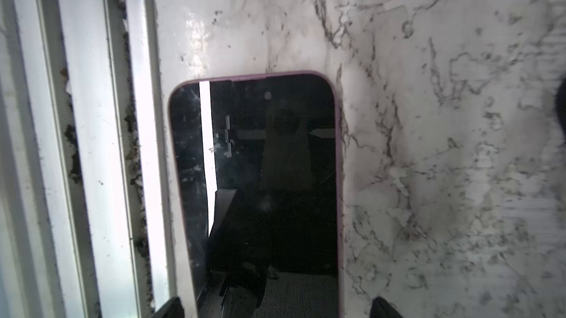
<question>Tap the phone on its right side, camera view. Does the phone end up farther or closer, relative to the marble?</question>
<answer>Farther</answer>
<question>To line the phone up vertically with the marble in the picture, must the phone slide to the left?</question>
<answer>No</answer>
